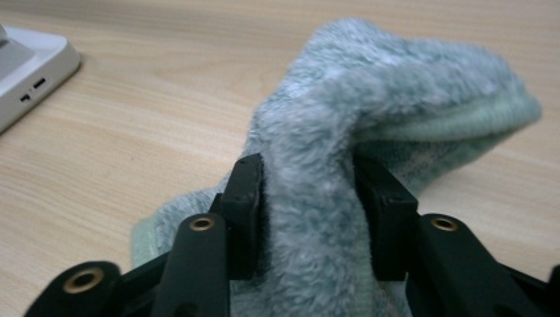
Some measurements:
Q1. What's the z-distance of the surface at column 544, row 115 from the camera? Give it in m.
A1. about 0.148 metres

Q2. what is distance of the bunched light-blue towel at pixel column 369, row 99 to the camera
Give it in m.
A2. about 0.075 metres

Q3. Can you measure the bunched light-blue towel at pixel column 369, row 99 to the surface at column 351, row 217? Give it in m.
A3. about 0.031 metres

